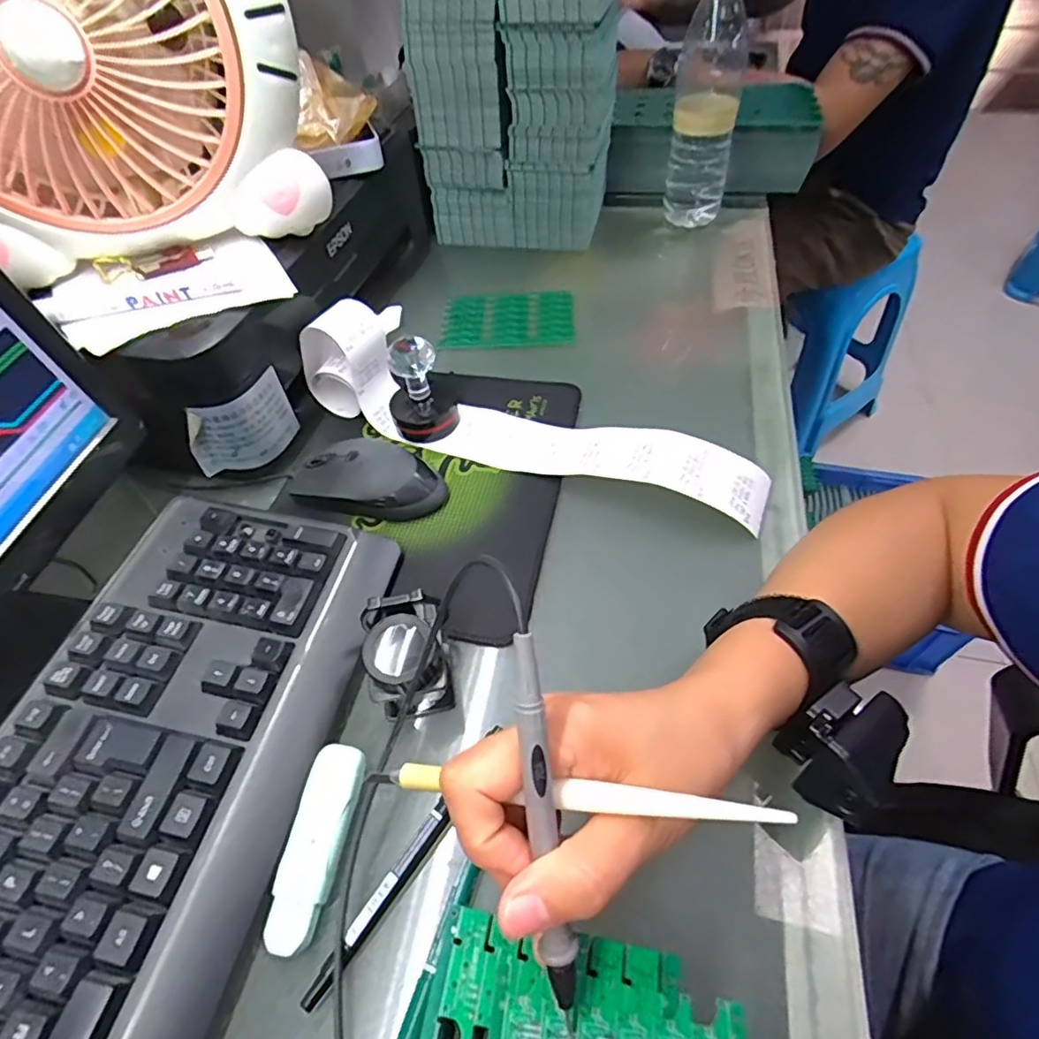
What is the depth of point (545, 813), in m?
0.19
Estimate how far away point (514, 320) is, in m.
0.56
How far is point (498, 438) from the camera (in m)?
0.41
